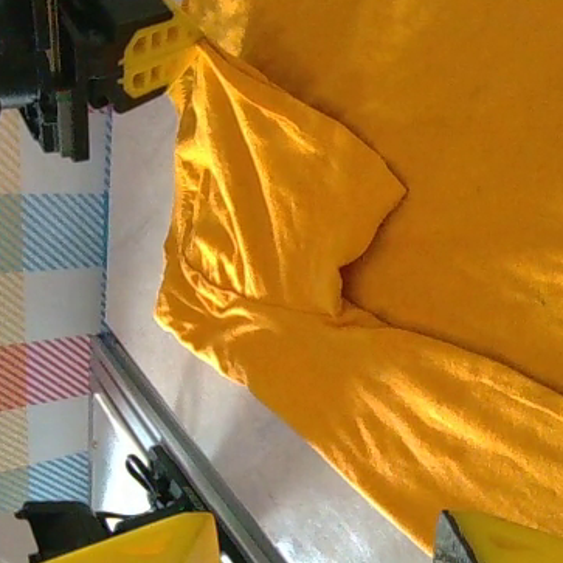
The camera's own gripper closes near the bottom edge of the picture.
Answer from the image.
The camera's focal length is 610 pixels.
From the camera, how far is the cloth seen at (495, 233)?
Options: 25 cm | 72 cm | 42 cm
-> 25 cm
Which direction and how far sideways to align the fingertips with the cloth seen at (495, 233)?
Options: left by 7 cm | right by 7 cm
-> right by 7 cm
